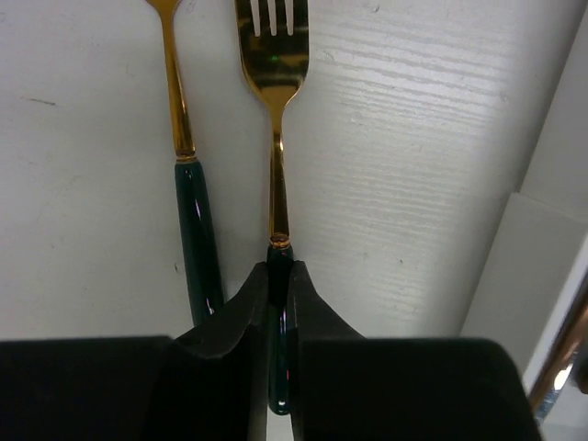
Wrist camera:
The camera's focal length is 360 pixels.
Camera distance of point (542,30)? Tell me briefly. Looks like 12.7 cm.
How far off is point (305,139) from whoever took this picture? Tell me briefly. About 14.0 cm.
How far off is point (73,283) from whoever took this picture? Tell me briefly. Around 16.1 cm.
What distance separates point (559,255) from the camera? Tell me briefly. Depth: 11.5 cm.
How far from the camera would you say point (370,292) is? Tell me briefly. Somewhere near 16.0 cm.
